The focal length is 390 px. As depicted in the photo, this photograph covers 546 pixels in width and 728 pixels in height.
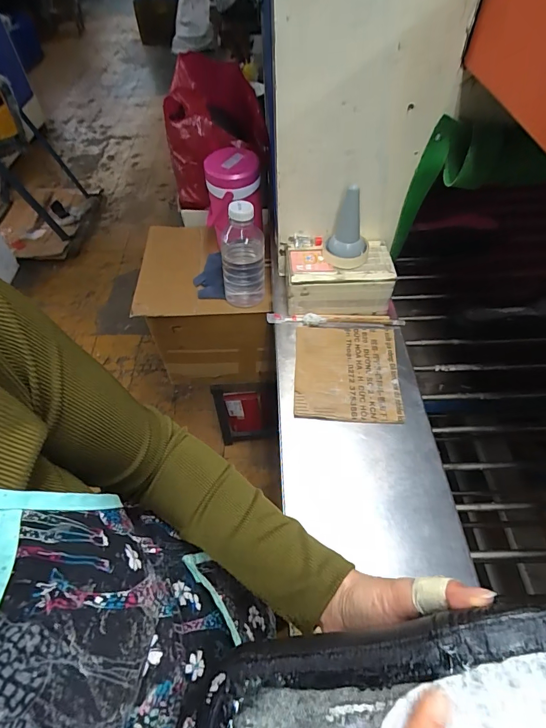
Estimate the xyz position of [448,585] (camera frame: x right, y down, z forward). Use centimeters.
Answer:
(10.3, 13.0, 22.6)

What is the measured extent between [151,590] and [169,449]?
14.4cm

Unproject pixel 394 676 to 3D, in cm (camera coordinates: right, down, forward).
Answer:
(6.1, 15.6, 19.3)

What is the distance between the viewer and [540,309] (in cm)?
73.3

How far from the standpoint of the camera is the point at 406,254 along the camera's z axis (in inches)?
36.97

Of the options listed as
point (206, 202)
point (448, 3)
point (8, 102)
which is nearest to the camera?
point (448, 3)

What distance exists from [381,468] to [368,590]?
32.3 cm

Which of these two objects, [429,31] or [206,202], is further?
[206,202]

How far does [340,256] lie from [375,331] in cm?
15.5

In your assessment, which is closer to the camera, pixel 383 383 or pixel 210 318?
pixel 383 383

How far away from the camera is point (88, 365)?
27.6 centimetres

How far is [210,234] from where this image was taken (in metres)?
1.07

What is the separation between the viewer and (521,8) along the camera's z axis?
411 millimetres

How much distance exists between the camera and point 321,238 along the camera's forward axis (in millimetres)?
742

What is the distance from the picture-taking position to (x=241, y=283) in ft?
2.78

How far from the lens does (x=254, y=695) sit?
0.21 metres

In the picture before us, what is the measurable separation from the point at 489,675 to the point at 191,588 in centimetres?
22.7

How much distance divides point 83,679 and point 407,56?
0.72 metres

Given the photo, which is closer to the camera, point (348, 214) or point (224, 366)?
point (348, 214)

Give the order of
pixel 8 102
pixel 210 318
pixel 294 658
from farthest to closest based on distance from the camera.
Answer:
pixel 8 102 > pixel 210 318 > pixel 294 658

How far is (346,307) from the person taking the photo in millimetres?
743

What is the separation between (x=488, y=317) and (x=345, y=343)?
289mm

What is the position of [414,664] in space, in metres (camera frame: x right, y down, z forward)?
(0.070, 0.150, 0.192)
